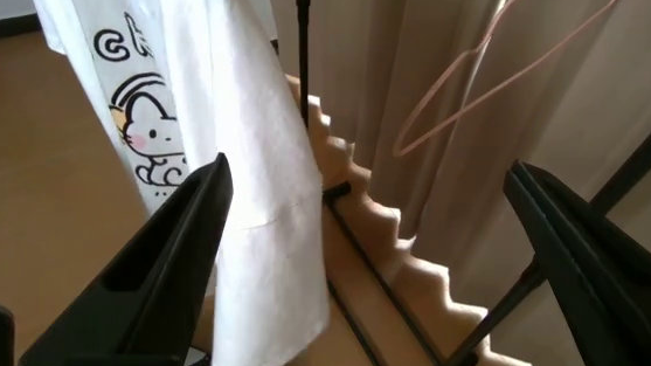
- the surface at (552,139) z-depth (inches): 28
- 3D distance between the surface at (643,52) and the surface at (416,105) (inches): 23
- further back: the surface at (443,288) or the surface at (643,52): surface at (443,288)
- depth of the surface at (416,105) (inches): 42
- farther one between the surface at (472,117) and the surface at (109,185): surface at (109,185)
